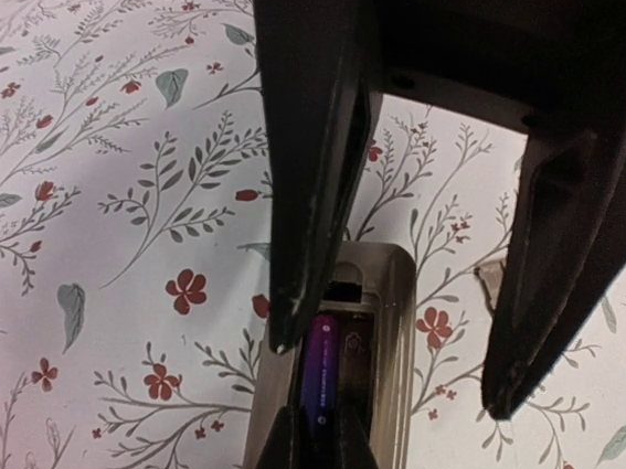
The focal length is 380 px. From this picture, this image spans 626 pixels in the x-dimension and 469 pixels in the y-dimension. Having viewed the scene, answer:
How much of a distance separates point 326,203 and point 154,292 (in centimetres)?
9.8

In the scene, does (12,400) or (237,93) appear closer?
(12,400)

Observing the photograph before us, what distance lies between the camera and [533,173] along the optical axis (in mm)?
85

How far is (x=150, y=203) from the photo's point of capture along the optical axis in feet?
0.499

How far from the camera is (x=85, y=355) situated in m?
0.119

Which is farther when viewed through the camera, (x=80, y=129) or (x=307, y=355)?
(x=80, y=129)

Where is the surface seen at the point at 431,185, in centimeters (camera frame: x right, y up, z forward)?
(5.5, 2.3, 17.0)

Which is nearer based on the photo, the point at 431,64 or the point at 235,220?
the point at 431,64

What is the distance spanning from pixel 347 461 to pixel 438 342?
0.079 meters

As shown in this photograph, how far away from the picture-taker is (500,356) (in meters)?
0.068

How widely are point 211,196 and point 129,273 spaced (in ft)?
0.155

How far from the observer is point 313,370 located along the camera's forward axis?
0.101 m

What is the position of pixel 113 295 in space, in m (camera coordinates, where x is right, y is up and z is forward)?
(-0.078, -0.024, 0.132)

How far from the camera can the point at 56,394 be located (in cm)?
11.0

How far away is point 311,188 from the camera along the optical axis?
61 mm

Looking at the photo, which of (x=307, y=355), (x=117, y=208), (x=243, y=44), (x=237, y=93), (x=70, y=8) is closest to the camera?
(x=307, y=355)

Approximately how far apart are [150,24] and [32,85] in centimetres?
9.2

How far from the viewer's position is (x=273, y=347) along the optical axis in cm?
7.1

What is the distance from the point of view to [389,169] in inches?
6.78

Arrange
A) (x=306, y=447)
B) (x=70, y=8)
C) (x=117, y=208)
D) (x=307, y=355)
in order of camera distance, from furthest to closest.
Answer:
(x=70, y=8) > (x=117, y=208) > (x=307, y=355) > (x=306, y=447)

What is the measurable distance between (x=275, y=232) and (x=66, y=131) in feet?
0.564

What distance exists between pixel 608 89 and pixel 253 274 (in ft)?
0.413

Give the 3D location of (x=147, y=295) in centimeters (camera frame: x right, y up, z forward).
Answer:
(-6.3, -2.3, 13.3)
